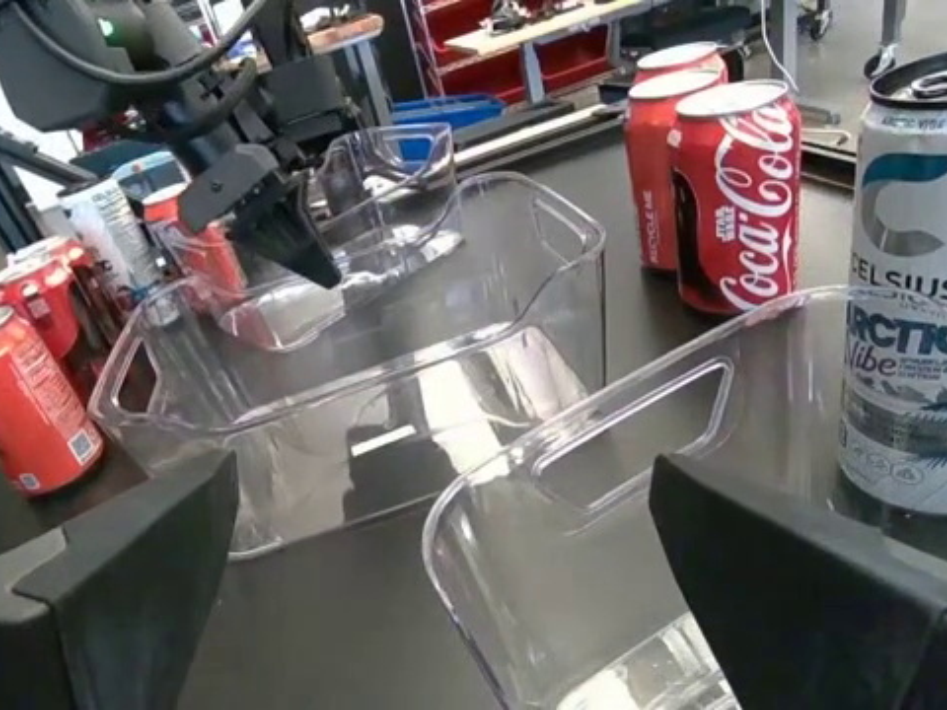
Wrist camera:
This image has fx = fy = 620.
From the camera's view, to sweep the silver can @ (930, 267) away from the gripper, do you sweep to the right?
yes
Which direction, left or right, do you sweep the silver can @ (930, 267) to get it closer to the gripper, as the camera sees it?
left
